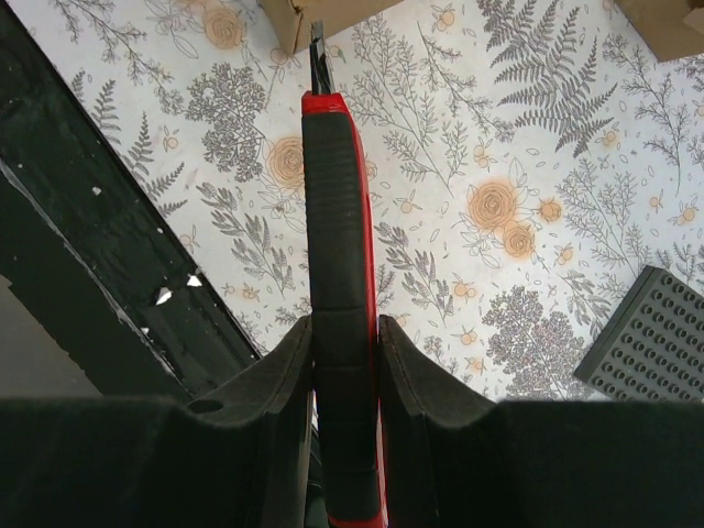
1. How far is it from the spot at pixel (593, 373) over to the spot at pixel (139, 200) (metres)? No need to be exact. Leave out the unit.
0.42
2. From where the camera sits, does the spot at pixel (404, 494) lie nearer than the spot at pixel (474, 376)? Write 1 for yes and 0 for no.
1
3. Distance of the spot at pixel (139, 200) from the lens (metres)? No need to be exact. Leave out the unit.
0.33
4. how far between the spot at pixel (404, 494) and the spot at pixel (323, 18)
Use metres. No need to be exact. Leave out the unit.
0.29
5. Please tell me the depth of the spot at pixel (636, 297) as seen from the camera. Use metres. No need to be exact. Leave out the unit.
0.40
6. Along the optical axis, what's the offset from the spot at pixel (323, 18) to the spot at pixel (593, 373) (metres)? No need to be exact. Leave out the unit.
0.12
7. What depth does the camera see the spot at pixel (91, 201) at (metres)? No need to be exact. Leave out the unit.
0.32
